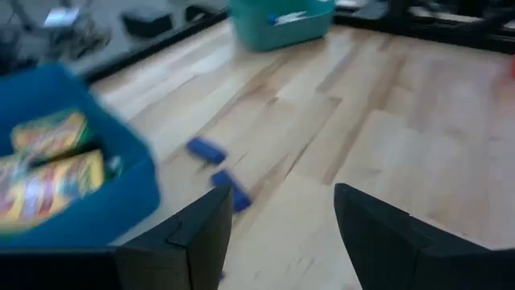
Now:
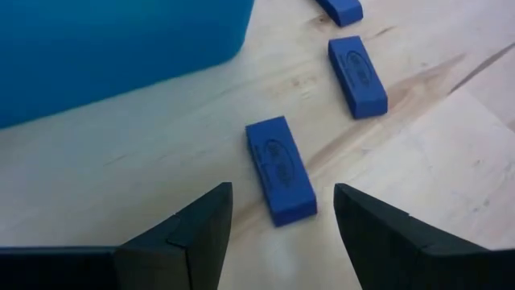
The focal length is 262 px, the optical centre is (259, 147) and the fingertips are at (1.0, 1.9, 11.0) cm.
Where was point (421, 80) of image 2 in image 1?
[267, 177]
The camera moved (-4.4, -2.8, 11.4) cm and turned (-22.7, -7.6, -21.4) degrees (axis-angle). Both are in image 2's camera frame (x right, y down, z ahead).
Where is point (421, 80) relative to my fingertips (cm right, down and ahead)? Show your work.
Match in image 1: (267, 177)
Lens distortion: small
With the camera's turn undone = (267, 177) rotated by (22.7, 7.6, 21.4) degrees = (310, 81)
Parallax in x = 310 - 421 = -111 px
Pixels from centre = 310 - 259 = 51 px
Depth = (focal length · move right - pixels from centre · move ahead) / parallax = (262 · (-4.4) - 51 · 11.4) / (-111) = (-1152.8 - 581.4) / (-111) = -1734.2 / (-111) = 15.6 cm
Right of the camera ≈ 9.8 cm
Down from the camera ≈ -4.0 cm
Offset = (right, down, depth) - fingertips = (9.8, -4.0, 15.6) - (1.0, 1.9, 11.0) = (8.8, -5.9, 4.6) cm
Would the fingertips close on that exact spot? no
